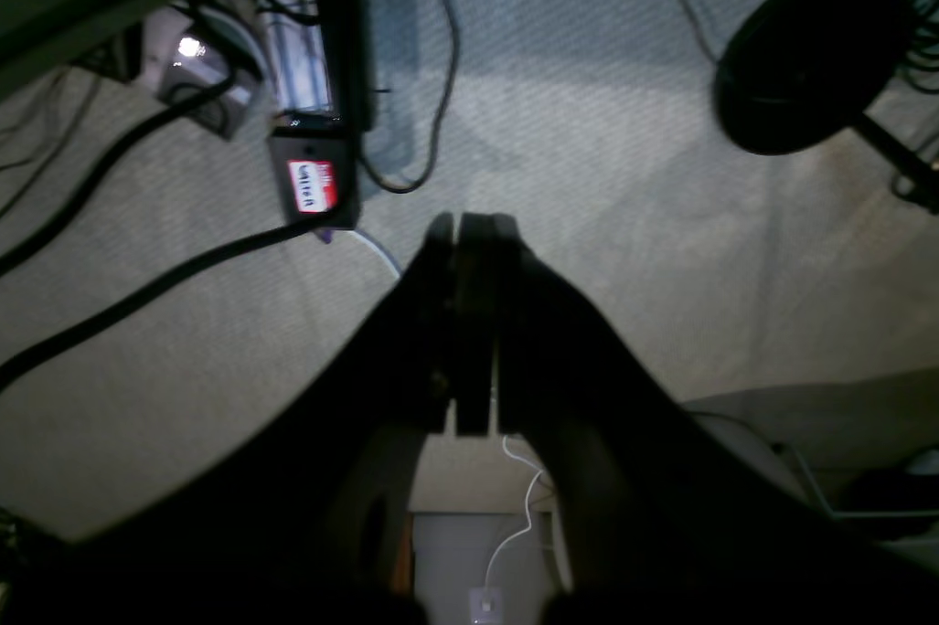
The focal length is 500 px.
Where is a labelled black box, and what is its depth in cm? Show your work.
Pixel: (313, 186)
Opposite edges: (278, 183), (355, 172)
Span in pixels = √((355 − 278)² + (183 − 172)²) = 78 px
Actual span ≈ 9.5 cm
Distance = focal length × actual span / span in pixels = 500 × 9.5 / 78 = 60.9 cm
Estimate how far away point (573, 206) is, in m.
0.697
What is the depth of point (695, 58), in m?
0.570
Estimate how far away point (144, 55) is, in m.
0.526
